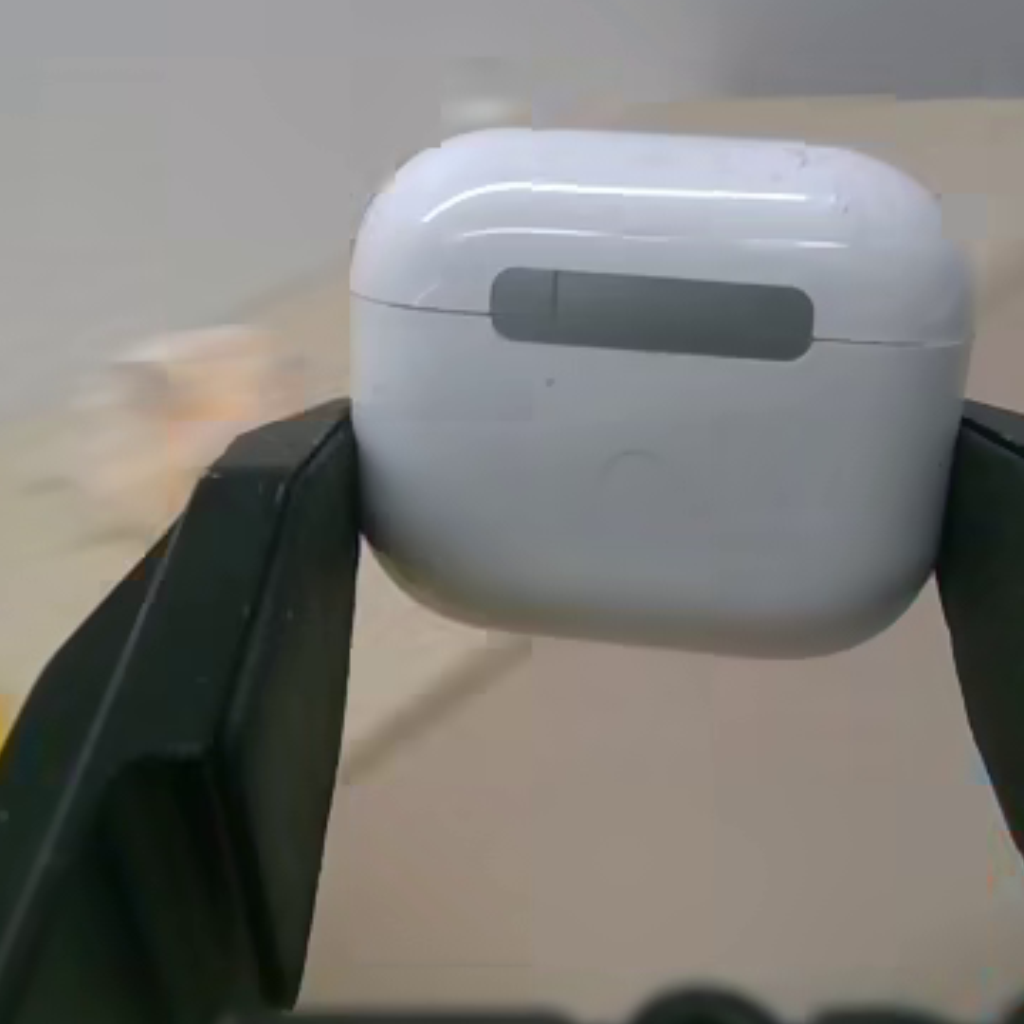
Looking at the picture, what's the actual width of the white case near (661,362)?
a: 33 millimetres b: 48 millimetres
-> b
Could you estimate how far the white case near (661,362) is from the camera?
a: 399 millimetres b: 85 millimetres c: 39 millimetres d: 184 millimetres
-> b
